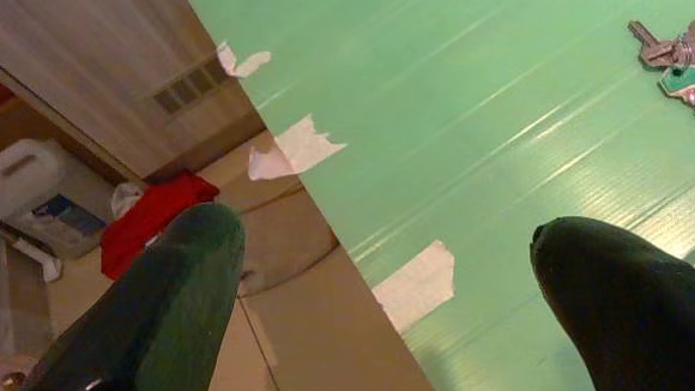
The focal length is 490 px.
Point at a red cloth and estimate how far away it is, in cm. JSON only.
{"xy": [124, 240], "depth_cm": 95.0}
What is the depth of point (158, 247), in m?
0.078
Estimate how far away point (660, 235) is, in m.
0.247
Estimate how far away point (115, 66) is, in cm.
80.0
